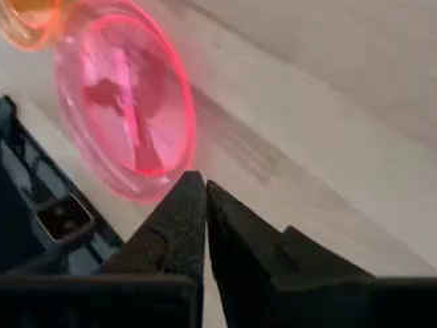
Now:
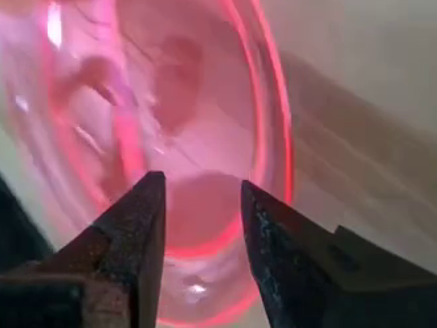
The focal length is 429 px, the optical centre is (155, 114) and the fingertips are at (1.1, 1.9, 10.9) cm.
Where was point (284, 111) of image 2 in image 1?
[194, 110]
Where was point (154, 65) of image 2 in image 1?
[142, 87]
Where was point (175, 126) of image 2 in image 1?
[150, 114]
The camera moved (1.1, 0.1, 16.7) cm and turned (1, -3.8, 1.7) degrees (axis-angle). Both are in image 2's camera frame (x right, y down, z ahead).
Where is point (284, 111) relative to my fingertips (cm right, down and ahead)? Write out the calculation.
Same point in image 1: (194, 110)
Lens distortion: small
With the camera's turn undone = (194, 110) rotated by (-1, 3.8, -1.7) degrees = (223, 116)
Disparity in x = 223 - 284 = -61 px
Pixels from centre = 223 - 155 = 68 px
Depth = (focal length * move right - pixels from centre * move ahead) / disparity = (429 * 1.1 - 68 * 16.7) / (-61) = (471.9 - 1135.6) / (-61) = -663.7 / (-61) = 10.9 cm
Right of the camera = (x - centre x) * depth / focal length = (284 - 155) * 10.9 / 429 = 3.3 cm
Down from the camera = (y - centre y) * depth / focal length = (111 - 114) * 10.9 / 429 = -0.1 cm
Offset = (right, down, depth) - fingertips = (3.3, -0.1, 10.9) - (1.1, 1.9, 10.9) = (2.2, -2.0, 0.0) cm
Would closing now pinch that exact spot? maybe
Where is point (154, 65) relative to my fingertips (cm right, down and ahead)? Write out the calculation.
Same point in image 1: (142, 87)
Lens distortion: small
With the camera's turn undone = (142, 87) rotated by (-1, 3.8, -1.7) degrees = (170, 94)
Disparity in y = 94 - 65 = 29 px
Pixels from centre = 94 - 114 = -20 px
Depth = (focal length * move down - pixels from centre * move ahead) / disparity = (429 * 0.1 - (-20) * 16.7) / 29 = (42.9 - (-334)) / 29 = 376.9 / 29 = 13.0 cm
Right of the camera = (x - centre x) * depth / focal length = (154 - 155) * 13.0 / 429 = 0.0 cm
Down from the camera = (y - centre y) * depth / focal length = (65 - 114) * 13.0 / 429 = -1.5 cm
Offset = (right, down, depth) - fingertips = (0.0, -1.5, 13.0) - (1.1, 1.9, 10.9) = (-1.1, -3.4, 2.1) cm
Would closing now pinch that exact spot? no
